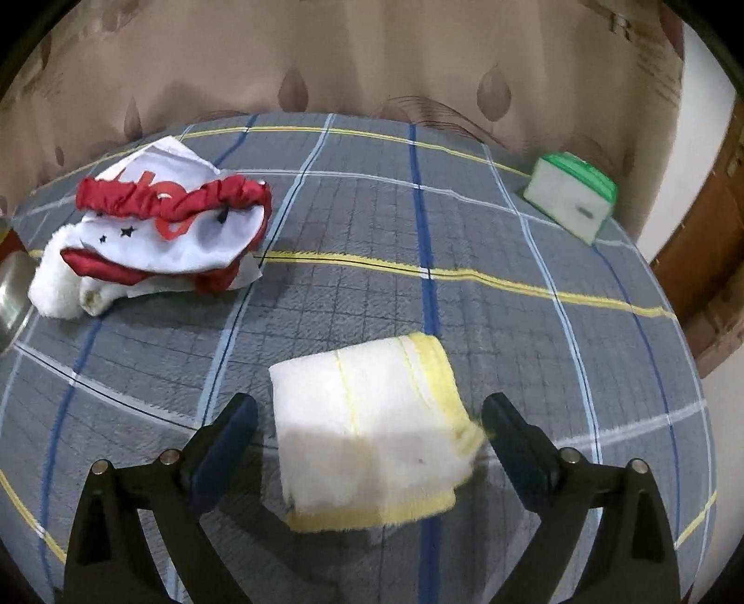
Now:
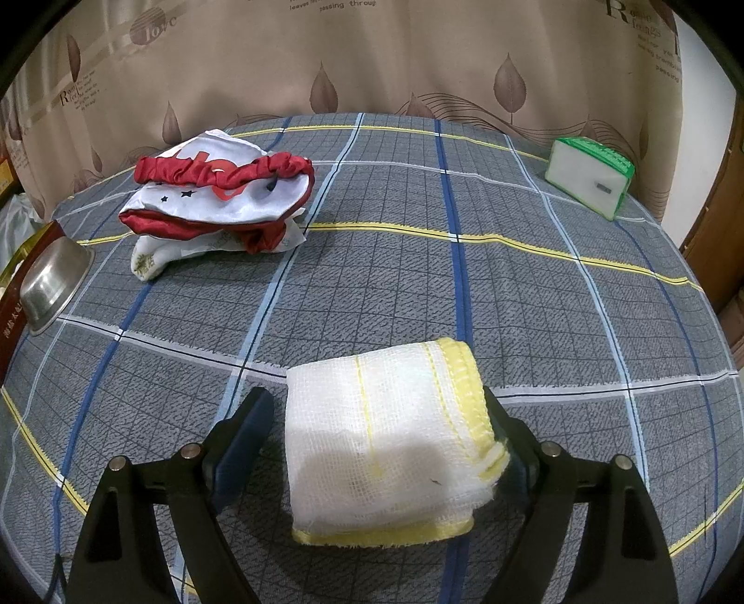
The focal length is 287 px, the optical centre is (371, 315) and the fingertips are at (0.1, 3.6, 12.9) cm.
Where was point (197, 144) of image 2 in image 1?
[143, 162]
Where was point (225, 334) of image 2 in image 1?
[179, 390]
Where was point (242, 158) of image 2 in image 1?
[192, 179]
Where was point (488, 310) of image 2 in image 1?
[459, 363]
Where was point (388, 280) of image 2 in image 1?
[352, 331]
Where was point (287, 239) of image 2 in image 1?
[241, 273]
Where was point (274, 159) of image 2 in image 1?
[226, 184]
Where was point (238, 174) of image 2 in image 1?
[185, 203]
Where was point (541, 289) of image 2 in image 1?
[515, 335]
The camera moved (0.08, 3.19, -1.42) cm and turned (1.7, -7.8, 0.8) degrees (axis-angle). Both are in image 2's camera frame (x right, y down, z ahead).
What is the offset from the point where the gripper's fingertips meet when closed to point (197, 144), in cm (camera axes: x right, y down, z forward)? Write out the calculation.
Same point in image 1: (143, 162)
Lens distortion: too large to triangulate
Depth by eye ≈ 14.0 cm
Right of the camera ≈ -11.6 cm
Down from the camera ≈ -11.4 cm
Offset = (right, down, depth) − fingertips = (-11.6, -11.4, 14.0) − (0.1, 3.6, 12.9) = (-11.7, -15.0, 1.1) cm
Is that point where the fingertips would close? no
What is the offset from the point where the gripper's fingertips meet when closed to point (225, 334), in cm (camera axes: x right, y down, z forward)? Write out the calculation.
Same point in image 1: (179, 390)
Lens distortion: too large to triangulate
Depth by eye ≈ 13.9 cm
Right of the camera ≈ -7.8 cm
Down from the camera ≈ 1.0 cm
Offset = (right, down, depth) − fingertips = (-7.8, 1.0, 13.9) − (0.1, 3.6, 12.9) = (-7.9, -2.6, 1.0) cm
Is that point where the fingertips would close? no
